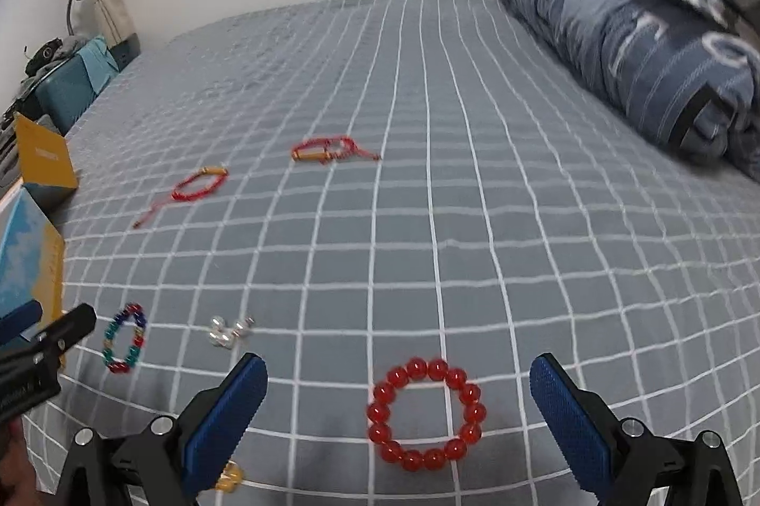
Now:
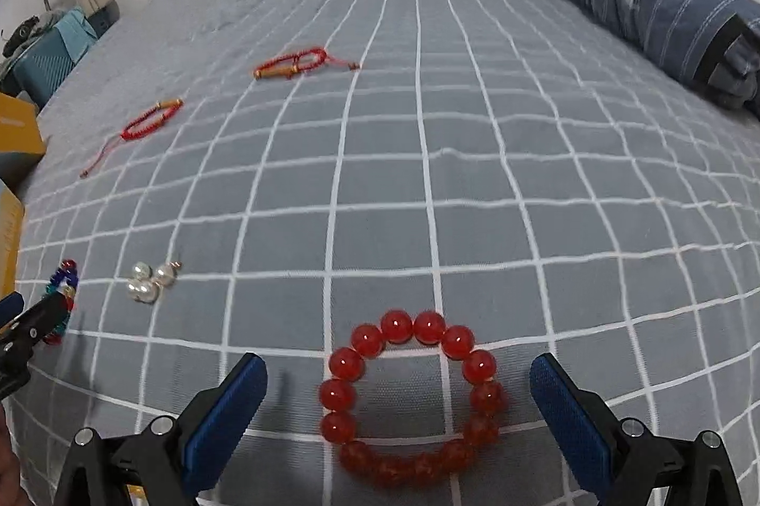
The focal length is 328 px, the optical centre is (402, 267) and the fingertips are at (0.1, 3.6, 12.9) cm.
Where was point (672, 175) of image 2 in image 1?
[628, 248]
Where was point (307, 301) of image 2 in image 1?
[355, 351]
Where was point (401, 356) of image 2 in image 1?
[419, 387]
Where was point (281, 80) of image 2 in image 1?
[317, 164]
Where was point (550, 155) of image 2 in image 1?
[527, 242]
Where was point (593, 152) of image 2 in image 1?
[562, 236]
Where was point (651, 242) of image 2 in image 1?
[600, 305]
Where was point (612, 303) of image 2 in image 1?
[565, 351]
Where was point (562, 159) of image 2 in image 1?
[536, 244]
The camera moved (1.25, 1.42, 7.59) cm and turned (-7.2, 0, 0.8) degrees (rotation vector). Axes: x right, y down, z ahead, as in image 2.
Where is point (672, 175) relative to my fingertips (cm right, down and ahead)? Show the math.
Match in image 1: (628, 248)
Lens distortion: too large to triangulate
Depth by eye ≈ 16.9 cm
Right of the camera ≈ 19.5 cm
Down from the camera ≈ -6.6 cm
Offset = (right, down, depth) − fingertips = (19.5, -6.6, 16.9) − (0.1, 3.6, 12.9) = (19.4, -10.2, 4.0) cm
If I closed now, would that point be between the fingertips? no
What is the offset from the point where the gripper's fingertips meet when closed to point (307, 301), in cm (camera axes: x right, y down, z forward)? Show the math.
Match in image 1: (355, 351)
Lens distortion: small
Without the rotation = (355, 351) rotated by (7.2, 0, -0.8) degrees = (357, 309)
Disparity in x = 357 − 307 = 50 px
Pixels from centre = 357 − 402 = -45 px
Depth = (focal length × move right − pixels from centre × move ahead) / disparity = (328 × 1.25 − (-45) × 7.59) / 50 = (410 − (-341.55)) / 50 = 751.55 / 50 = 15.0 cm
Right of the camera ≈ -4.5 cm
Down from the camera ≈ 1.6 cm
Offset = (right, down, depth) − fingertips = (-4.5, 1.6, 15.0) − (0.1, 3.6, 12.9) = (-4.6, -2.0, 2.1) cm
If I closed now, would that point be between the fingertips? no
